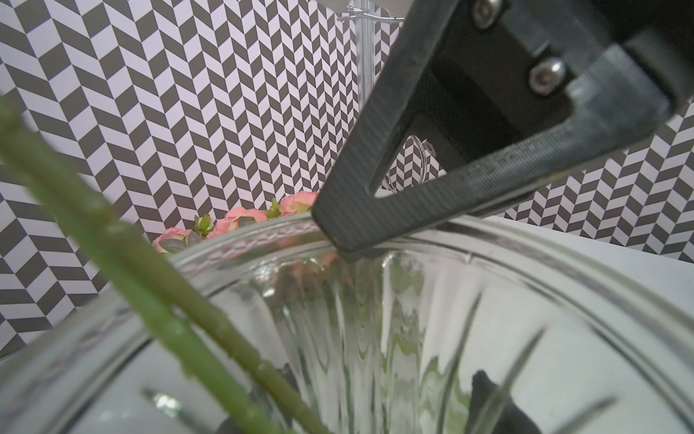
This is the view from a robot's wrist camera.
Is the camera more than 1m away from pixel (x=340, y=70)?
No
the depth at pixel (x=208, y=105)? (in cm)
45.3cm
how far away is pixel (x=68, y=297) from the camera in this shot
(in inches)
13.8in
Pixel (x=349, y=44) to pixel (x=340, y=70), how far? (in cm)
6.1cm
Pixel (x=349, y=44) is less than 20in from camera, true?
No
